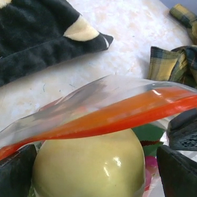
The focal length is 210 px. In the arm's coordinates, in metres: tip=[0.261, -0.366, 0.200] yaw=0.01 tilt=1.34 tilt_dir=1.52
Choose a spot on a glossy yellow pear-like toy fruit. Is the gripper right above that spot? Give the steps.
Glossy yellow pear-like toy fruit: at (88, 182)
Going straight down, the gripper lands at: (96, 150)
Error right in the picture ≈ -0.011 m
Error up in the picture ≈ -0.028 m
Picture right, in the arm's axes = (cos(yaw), sin(yaw)) = (cos(0.01), sin(0.01)) = (1.000, 0.010)
Picture up, in the arm's axes = (-sin(yaw), cos(yaw)) = (-0.010, 1.000)
Move = error right * picture right + error up * picture up = -0.011 * (1.000, 0.010) + (-0.028) * (-0.010, 1.000) = (-0.011, -0.028) m
Goal = tip + move = (0.261, -0.366) + (-0.011, -0.028) = (0.250, -0.394) m
Distance to move = sqrt((-0.011)^2 + (-0.028)^2) = 0.030 m
Lined up (within 0.02 m)? 0.030 >= 0.02, so no
